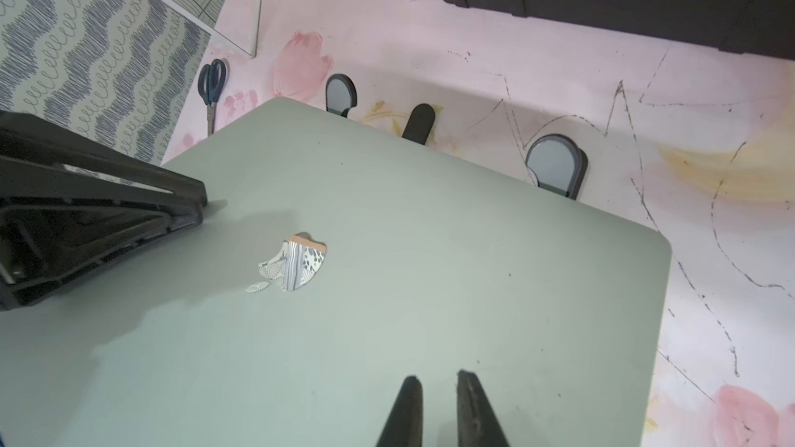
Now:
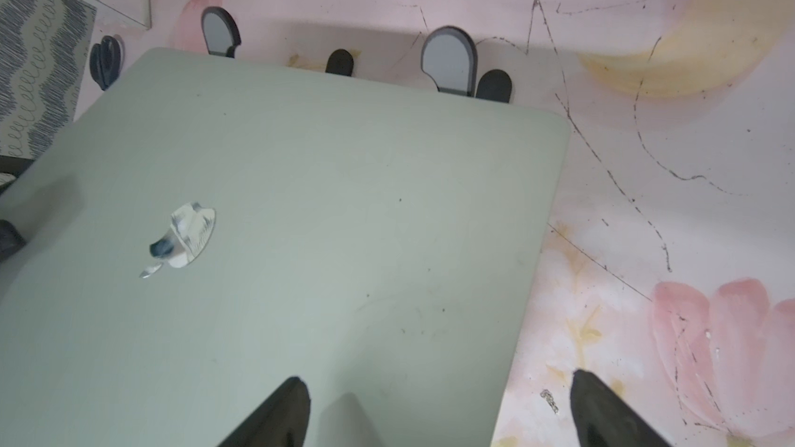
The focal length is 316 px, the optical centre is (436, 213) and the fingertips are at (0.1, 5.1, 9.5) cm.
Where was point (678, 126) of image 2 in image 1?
[758, 231]
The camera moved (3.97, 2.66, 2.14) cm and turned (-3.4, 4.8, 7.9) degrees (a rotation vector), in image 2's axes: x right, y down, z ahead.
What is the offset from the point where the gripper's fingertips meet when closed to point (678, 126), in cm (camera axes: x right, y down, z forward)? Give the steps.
Same point in image 1: (758, 231)
Lens distortion: small, but non-square pixels can throw off triangulation
Estimated depth ≈ 23.3 cm
Right of the camera ≈ 17.9 cm
Down from the camera ≈ -6.0 cm
Offset = (right, down, depth) − fingertips = (17.9, -6.0, 23.3) − (0.1, 5.1, 9.5) = (17.8, -11.1, 13.8) cm
Between the fingers? no
